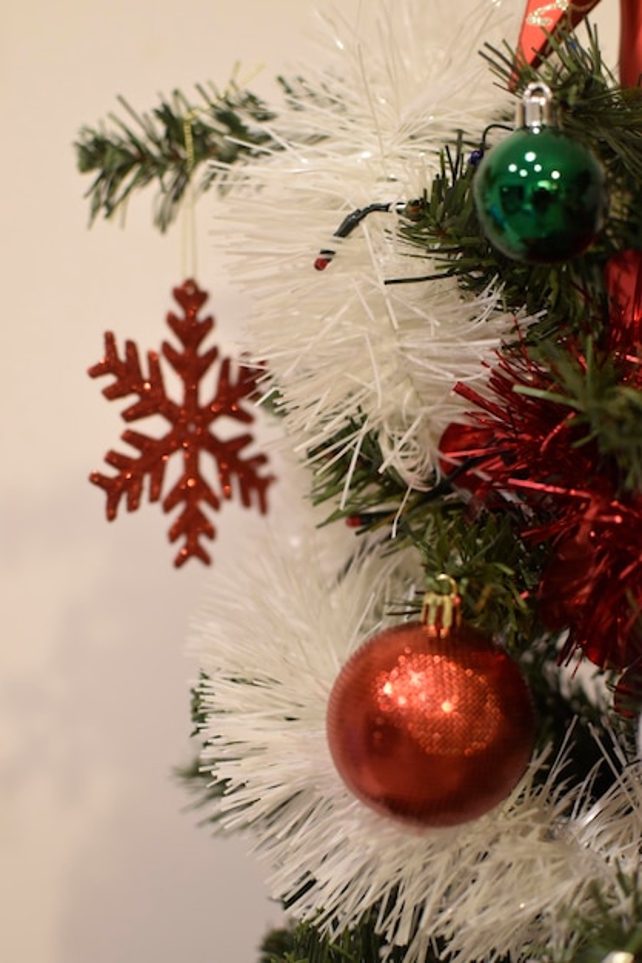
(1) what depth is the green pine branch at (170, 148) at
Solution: The camera is 23.7 in from the green pine branch at (170, 148).
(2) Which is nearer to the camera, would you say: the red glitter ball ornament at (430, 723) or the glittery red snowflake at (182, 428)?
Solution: It looks like the red glitter ball ornament is nearer.
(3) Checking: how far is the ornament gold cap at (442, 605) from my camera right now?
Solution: It's about 17.3 in away.
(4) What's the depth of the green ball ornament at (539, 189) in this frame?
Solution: Roughly 16.1 in.
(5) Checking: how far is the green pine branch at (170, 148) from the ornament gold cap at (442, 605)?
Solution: Straight line: 9.8 in.
